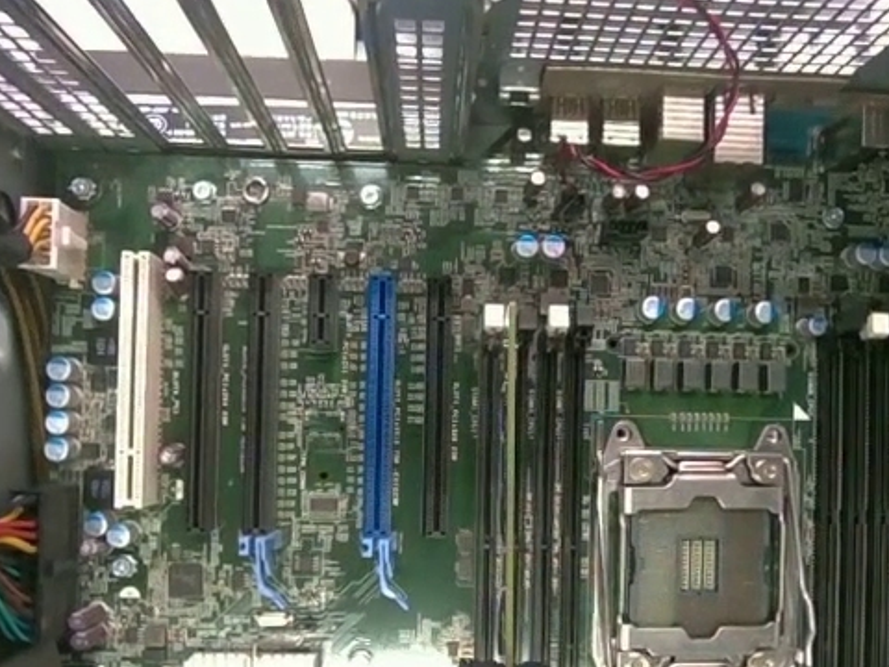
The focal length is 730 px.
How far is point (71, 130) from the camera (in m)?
0.239
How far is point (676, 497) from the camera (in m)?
0.259
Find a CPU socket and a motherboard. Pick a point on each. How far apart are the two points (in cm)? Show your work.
CPU socket: pixel (702, 599), depth ≈ 26.3 cm
Motherboard: pixel (397, 423), depth ≈ 26.0 cm
Gap in the image plane ≈ 12.7 cm
Depth gap = 26.3 − 26.0 = 0.3 cm
Total distance = √(gap in the image plane² + depth gap²) = √(12.7² + 0.3²) = 12.7 cm
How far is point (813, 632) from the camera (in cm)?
26.3
